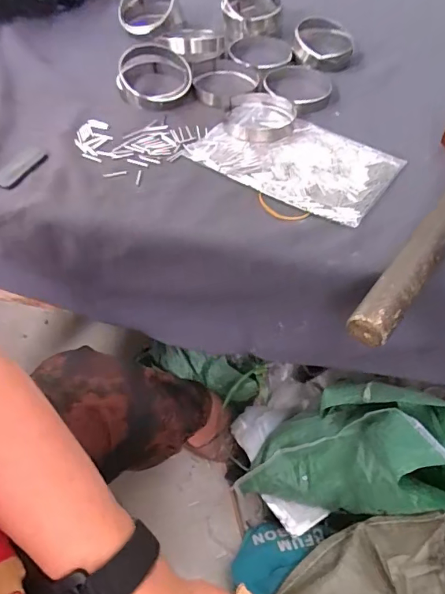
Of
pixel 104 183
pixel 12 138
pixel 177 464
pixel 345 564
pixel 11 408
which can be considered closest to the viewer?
pixel 11 408

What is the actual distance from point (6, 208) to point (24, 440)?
8.68 inches

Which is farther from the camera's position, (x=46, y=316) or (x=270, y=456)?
(x=46, y=316)

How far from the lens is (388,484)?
0.498 m

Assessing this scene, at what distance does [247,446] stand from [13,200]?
42.2 centimetres

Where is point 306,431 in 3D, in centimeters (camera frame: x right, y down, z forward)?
(10.8, 17.5, 55.2)

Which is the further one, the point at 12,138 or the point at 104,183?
the point at 12,138

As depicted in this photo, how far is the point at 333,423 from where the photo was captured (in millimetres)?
527

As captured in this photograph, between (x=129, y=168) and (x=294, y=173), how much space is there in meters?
0.147

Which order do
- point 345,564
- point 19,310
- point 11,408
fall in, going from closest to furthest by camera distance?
point 11,408
point 345,564
point 19,310

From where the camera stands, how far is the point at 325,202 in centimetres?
38.0

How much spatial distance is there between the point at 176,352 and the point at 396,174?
475 mm

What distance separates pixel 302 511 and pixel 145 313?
34.5 cm

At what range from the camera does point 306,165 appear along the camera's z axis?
0.411 meters

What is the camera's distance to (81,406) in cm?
31.8

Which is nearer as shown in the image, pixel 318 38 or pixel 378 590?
pixel 378 590

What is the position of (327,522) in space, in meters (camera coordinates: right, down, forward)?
(0.152, 0.325, 0.601)

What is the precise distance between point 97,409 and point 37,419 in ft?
0.275

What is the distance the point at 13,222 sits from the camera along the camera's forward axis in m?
0.378

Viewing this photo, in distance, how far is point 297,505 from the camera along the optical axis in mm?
563

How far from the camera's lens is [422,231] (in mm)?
337

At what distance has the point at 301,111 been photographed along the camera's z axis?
473 millimetres

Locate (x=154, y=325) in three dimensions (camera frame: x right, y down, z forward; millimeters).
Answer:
(-70, 31, 456)
